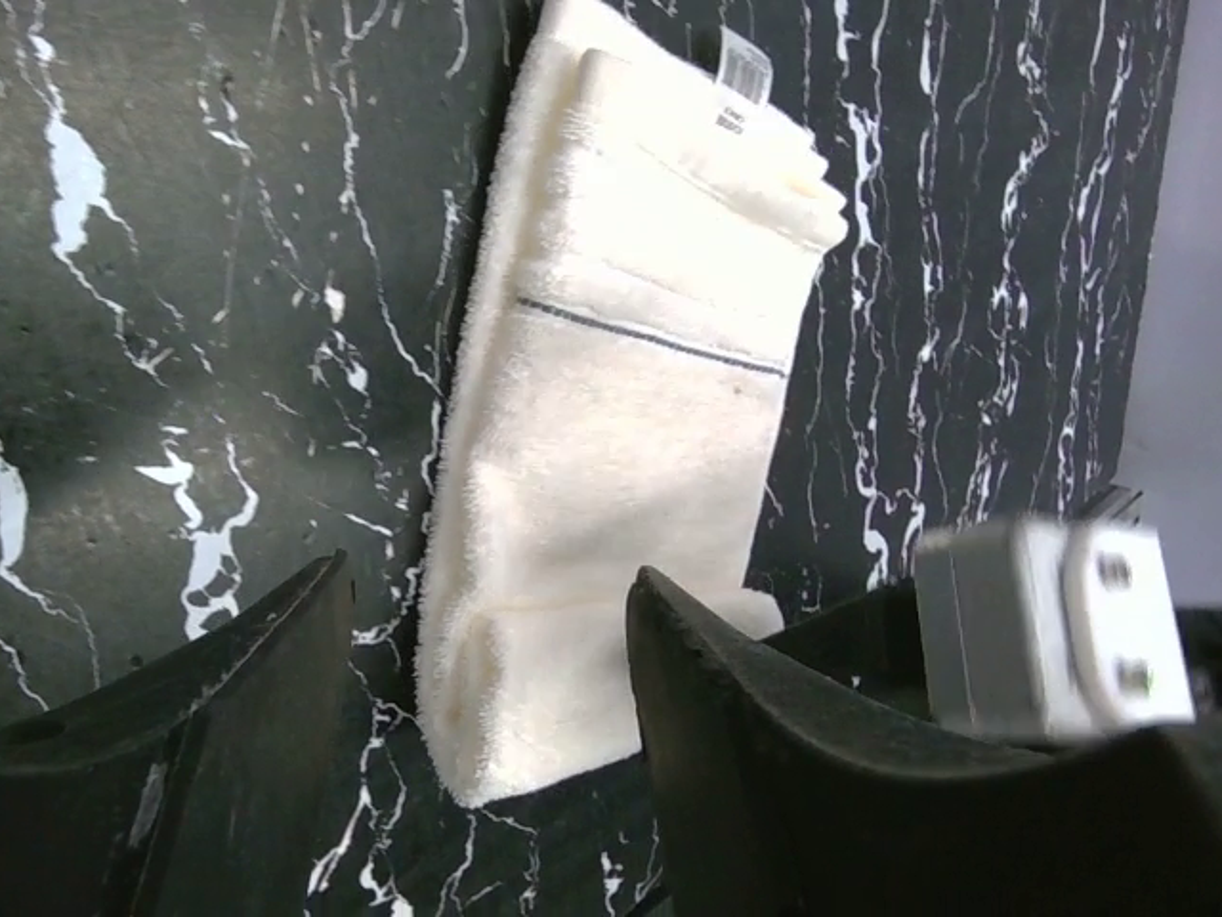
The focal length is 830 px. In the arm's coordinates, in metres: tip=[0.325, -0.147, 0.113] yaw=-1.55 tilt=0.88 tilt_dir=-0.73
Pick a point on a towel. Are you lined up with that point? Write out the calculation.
Towel: pixel (663, 211)
Spot straight below the gripper: (262, 459)
Offset right in the picture: about 0.133 m
Offset up in the picture: about 0.065 m
Picture right, in the arm's axes = (cos(yaw), sin(yaw)) = (cos(-1.55), sin(-1.55)) = (0.021, -1.000)
Picture up, in the arm's axes = (-sin(yaw), cos(yaw)) = (1.000, 0.021)
Move = offset right * picture right + offset up * picture up = 0.133 * (0.021, -1.000) + 0.065 * (1.000, 0.021) = (0.068, -0.132) m
Goal = tip + move = (0.325, -0.147) + (0.068, -0.132) = (0.393, -0.279) m
Distance to move = sqrt(0.068^2 + (-0.132)^2) = 0.148 m
Lined up (within 0.02 m)? 0.148 >= 0.02, so no
